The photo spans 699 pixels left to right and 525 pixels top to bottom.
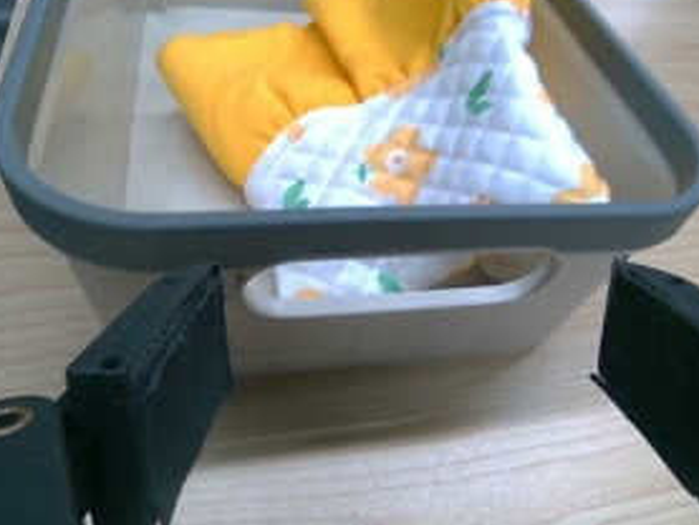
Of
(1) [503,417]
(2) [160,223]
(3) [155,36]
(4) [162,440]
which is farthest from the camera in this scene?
(3) [155,36]

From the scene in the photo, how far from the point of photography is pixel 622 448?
196mm

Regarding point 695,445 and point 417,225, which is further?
point 417,225

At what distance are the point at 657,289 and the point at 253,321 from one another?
4.03 inches

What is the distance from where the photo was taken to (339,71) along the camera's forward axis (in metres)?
0.23

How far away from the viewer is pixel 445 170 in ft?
0.63

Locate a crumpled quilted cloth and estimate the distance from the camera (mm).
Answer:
(417, 140), 203 mm

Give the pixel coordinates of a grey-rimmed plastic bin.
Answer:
(354, 230)

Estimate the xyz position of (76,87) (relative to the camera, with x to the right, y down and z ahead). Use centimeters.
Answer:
(-8.7, -5.6, 17.5)

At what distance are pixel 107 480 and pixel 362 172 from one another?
0.504 ft

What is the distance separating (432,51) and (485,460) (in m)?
0.15

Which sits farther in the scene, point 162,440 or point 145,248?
point 145,248

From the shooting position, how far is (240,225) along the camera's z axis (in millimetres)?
117

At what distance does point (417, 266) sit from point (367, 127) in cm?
6.0

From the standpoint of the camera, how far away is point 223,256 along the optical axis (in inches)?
4.83

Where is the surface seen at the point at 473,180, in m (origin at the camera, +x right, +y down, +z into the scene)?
(0.041, -0.027, 0.179)

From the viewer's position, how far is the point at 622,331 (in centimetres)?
9.4

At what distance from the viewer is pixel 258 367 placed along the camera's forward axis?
0.600ft

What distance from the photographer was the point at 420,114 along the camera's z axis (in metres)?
0.21
